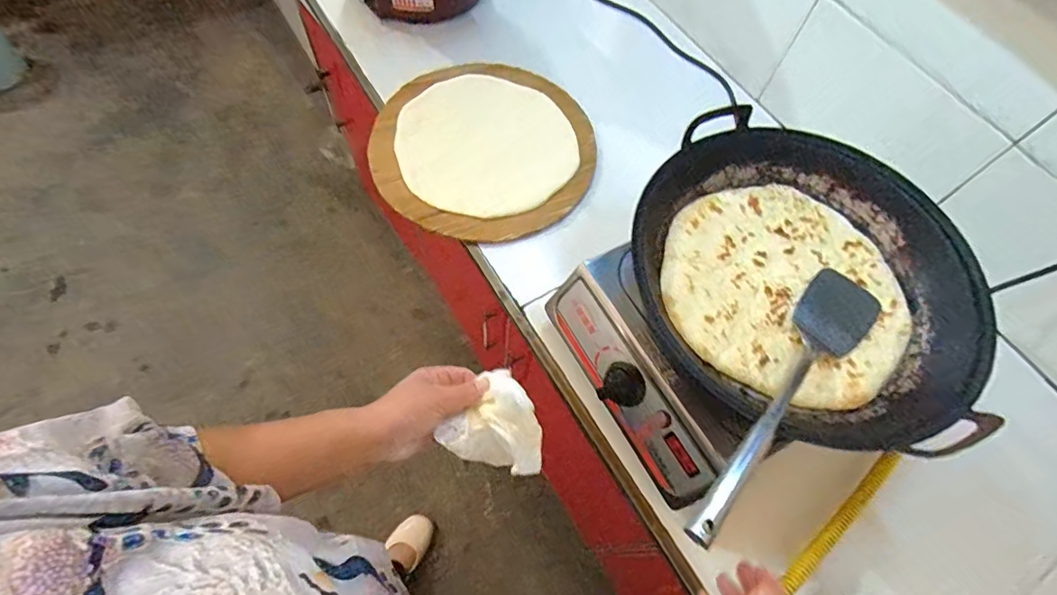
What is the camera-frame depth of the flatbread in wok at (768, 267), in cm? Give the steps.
Edges: (661, 296), (906, 298)
Physical span across the line of sight ≈ 27.5 cm
Span in pixels = sqrt((906 - 661)^2 + (298 - 296)^2) = 245 px
Focal length ≈ 510 px
Depth = focal length * physical span / span in pixels = 510 * 27.5 / 245 = 57.2 cm
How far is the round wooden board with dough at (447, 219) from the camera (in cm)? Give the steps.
Edges: (367, 153), (596, 153)
Physical span across the line of sight ≈ 36.5 cm
Span in pixels = 596 - 367 = 229 px
Depth = focal length * physical span / span in pixels = 510 * 36.5 / 229 = 81.3 cm
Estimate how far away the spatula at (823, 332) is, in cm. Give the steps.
Edges: (858, 284), (686, 532)
Physical span across the line of sight ≈ 29.0 cm
Span in pixels = sqrt((858 - 686)^2 + (532 - 284)^2) = 302 px
Depth = focal length * physical span / span in pixels = 510 * 29.0 / 302 = 49.0 cm
